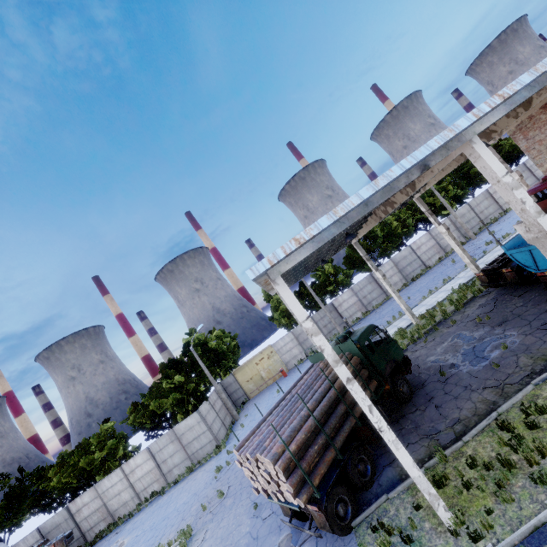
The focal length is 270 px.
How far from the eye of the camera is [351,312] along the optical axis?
110ft

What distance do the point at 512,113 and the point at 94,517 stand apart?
40.3 metres

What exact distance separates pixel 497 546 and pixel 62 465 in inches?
1383

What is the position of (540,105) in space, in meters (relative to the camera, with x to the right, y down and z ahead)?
(16.54, -10.40, 16.94)

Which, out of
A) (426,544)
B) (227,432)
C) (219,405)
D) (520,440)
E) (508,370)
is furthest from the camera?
(219,405)

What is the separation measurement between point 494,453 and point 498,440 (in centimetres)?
39

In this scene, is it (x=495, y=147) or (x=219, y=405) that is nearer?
(x=219, y=405)

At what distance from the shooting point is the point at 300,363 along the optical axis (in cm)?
3253

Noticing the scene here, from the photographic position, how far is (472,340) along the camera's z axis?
13773mm

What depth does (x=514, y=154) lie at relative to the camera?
40094mm

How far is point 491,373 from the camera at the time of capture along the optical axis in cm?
1082

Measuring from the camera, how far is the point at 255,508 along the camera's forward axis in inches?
501

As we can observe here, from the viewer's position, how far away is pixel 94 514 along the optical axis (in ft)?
78.3

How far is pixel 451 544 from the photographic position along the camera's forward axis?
6.59m

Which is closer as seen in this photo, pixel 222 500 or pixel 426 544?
pixel 426 544

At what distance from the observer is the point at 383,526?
8055 millimetres

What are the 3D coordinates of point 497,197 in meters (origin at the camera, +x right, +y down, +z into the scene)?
(28.09, -9.51, 34.38)

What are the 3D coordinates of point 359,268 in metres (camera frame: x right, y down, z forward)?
(11.30, -0.62, 35.97)

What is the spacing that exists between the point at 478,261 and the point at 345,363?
802 inches

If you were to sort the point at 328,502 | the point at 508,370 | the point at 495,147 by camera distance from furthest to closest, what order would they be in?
the point at 495,147 > the point at 508,370 > the point at 328,502

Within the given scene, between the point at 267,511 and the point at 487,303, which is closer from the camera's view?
the point at 267,511

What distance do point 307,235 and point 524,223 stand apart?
6.53 m

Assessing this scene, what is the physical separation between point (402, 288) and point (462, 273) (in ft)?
31.1
